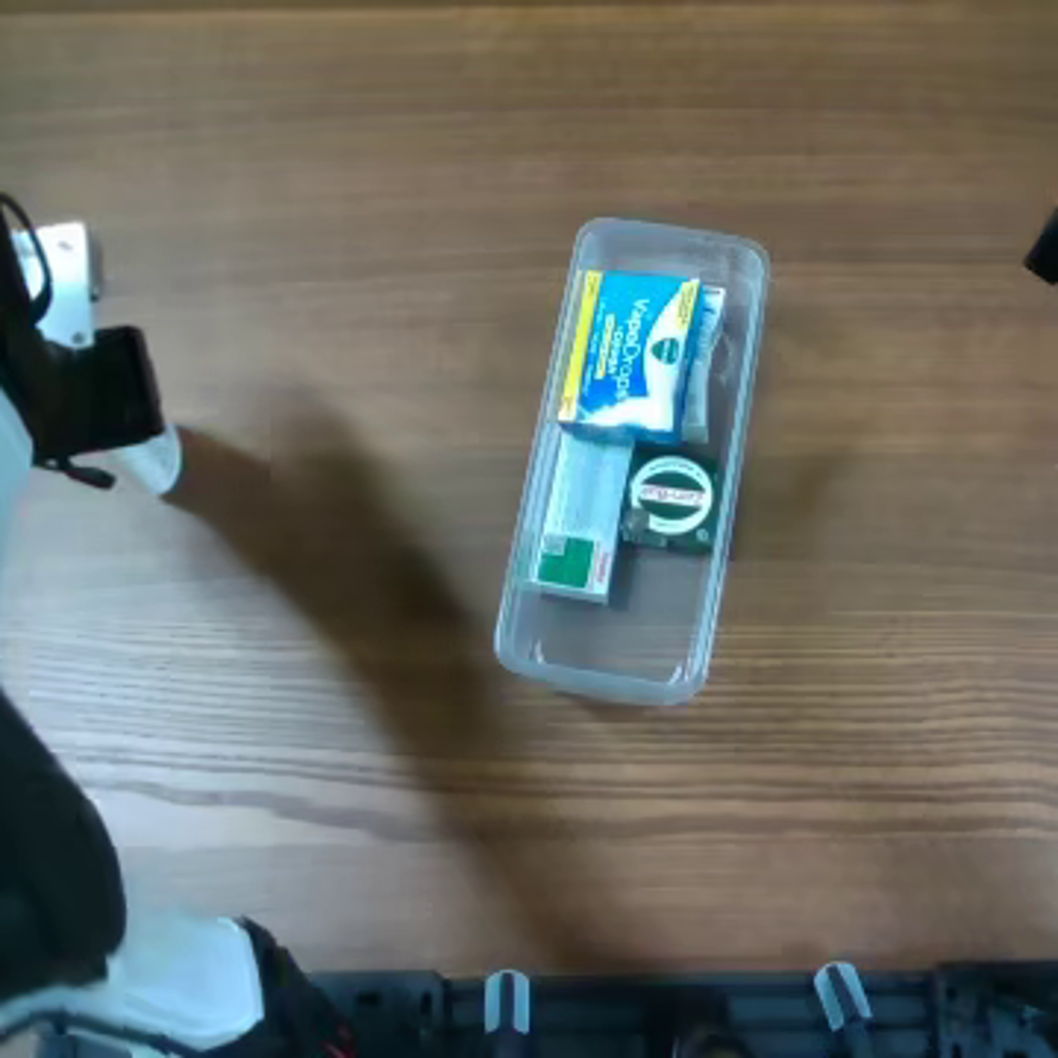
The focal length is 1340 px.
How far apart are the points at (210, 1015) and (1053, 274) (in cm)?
55.0
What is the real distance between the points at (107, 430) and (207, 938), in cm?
29.4
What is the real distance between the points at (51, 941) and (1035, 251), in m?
0.54
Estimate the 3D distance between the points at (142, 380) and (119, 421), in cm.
2.7
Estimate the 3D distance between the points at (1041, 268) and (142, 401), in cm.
49.8
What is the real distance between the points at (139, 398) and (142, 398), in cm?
0.2
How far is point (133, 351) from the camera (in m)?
0.76
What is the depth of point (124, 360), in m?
0.76
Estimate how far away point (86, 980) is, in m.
0.49
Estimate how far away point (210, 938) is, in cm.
65.4
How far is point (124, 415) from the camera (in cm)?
76.4
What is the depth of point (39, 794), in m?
0.45
